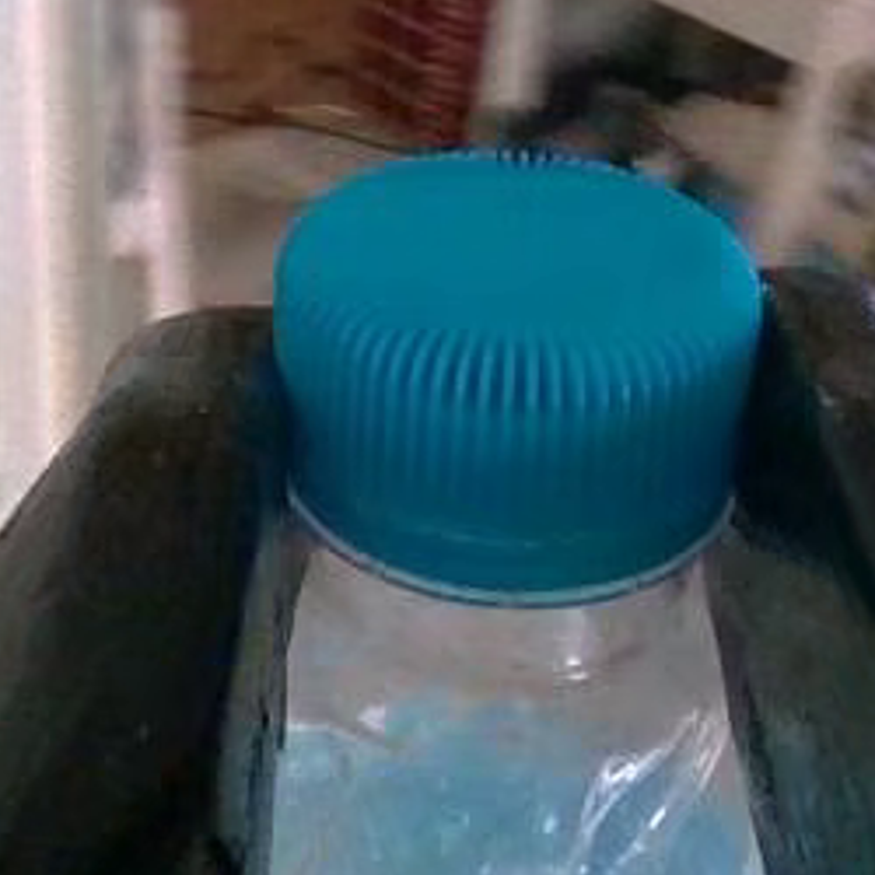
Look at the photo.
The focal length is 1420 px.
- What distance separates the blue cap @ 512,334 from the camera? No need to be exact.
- 3 inches
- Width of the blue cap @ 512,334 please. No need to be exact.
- 1 inch
